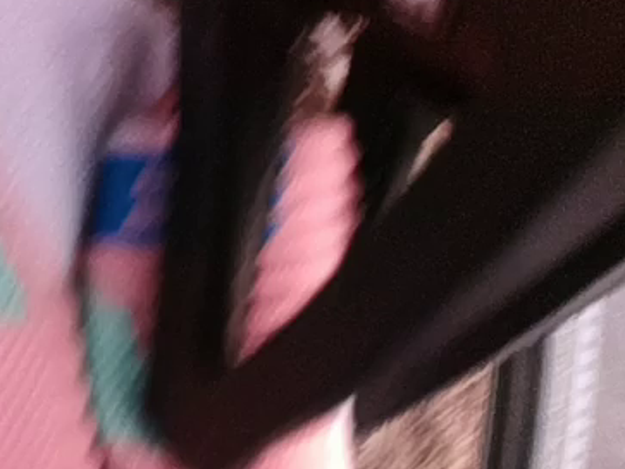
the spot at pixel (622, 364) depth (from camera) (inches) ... 13
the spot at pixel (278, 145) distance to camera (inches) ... 3
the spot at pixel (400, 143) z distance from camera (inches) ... 4
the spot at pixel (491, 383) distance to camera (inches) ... 7
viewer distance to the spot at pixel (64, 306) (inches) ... 3
